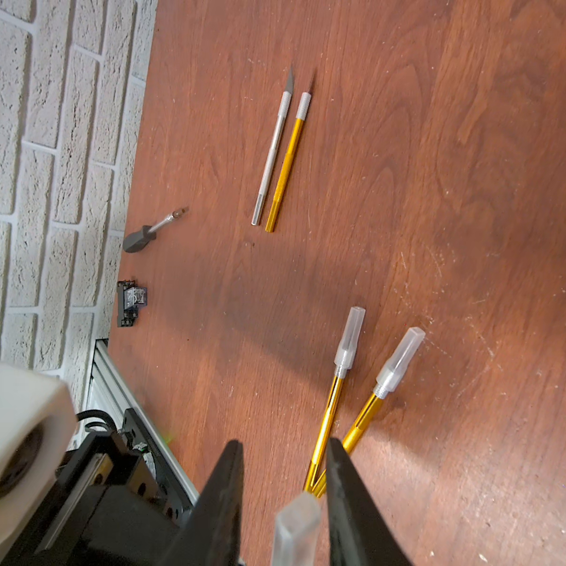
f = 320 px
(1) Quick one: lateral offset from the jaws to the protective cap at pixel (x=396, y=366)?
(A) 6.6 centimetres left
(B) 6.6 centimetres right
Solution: B
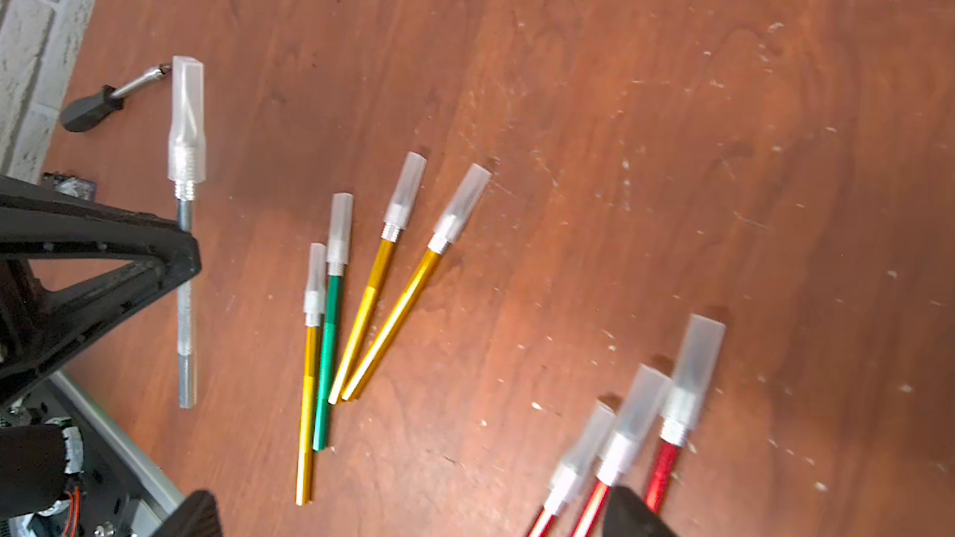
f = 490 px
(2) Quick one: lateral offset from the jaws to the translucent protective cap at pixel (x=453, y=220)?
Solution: 1.9 centimetres right.
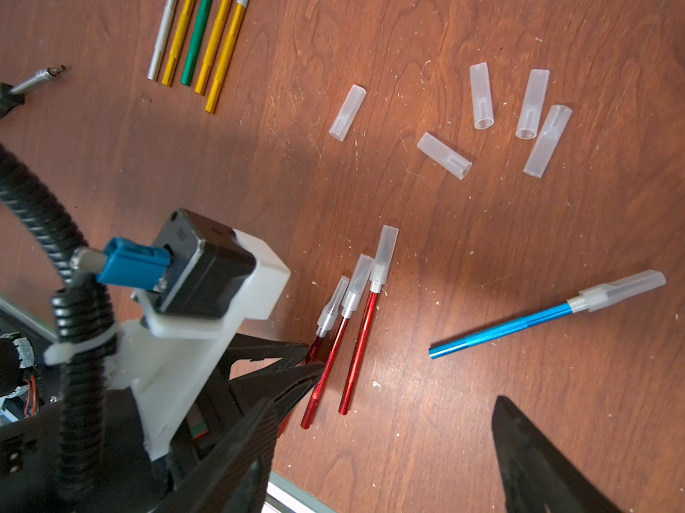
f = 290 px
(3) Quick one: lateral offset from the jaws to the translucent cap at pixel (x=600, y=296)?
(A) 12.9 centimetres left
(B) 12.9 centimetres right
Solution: B
